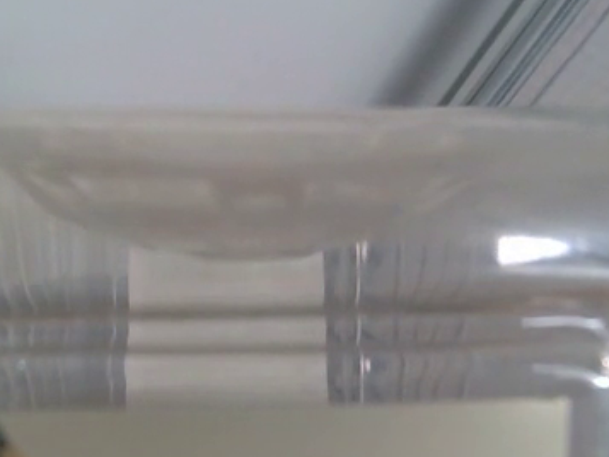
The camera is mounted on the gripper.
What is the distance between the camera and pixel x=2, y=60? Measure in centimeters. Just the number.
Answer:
39.3
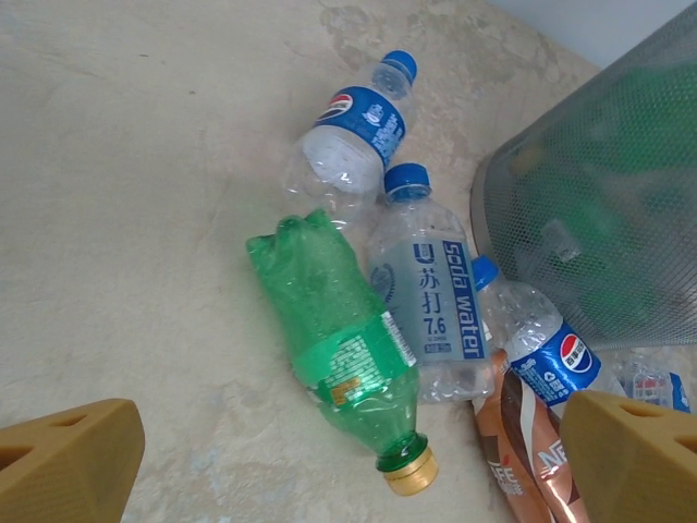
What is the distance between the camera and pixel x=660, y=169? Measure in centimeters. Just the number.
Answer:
24.5
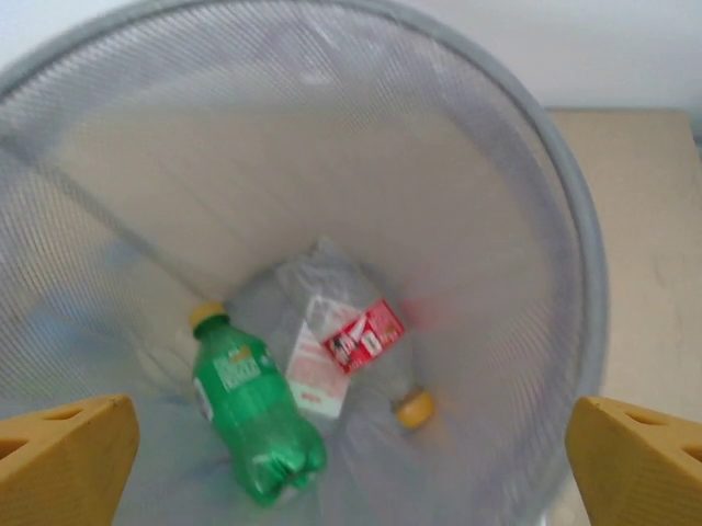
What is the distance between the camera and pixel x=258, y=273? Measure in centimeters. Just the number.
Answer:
39.9
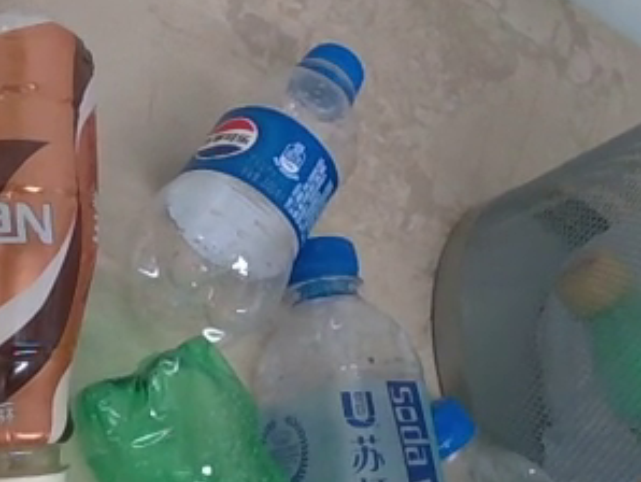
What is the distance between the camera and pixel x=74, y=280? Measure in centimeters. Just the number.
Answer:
25.6
